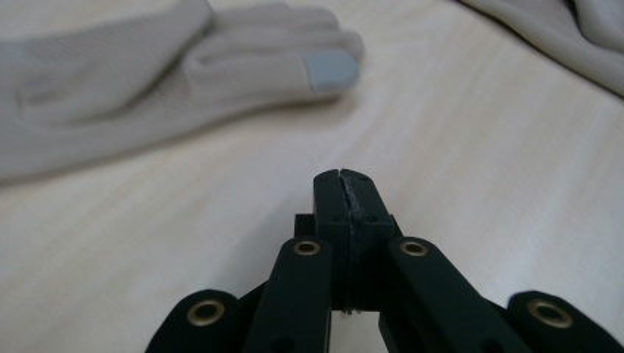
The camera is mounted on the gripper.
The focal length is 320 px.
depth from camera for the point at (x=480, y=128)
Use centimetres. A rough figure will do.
about 16cm
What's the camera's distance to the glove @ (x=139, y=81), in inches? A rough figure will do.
about 7in
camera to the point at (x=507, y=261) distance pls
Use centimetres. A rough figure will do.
about 13cm
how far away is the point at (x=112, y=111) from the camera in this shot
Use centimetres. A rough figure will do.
about 16cm
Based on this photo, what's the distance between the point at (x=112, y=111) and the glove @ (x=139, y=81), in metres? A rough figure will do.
about 0.02m
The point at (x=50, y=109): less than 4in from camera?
nope
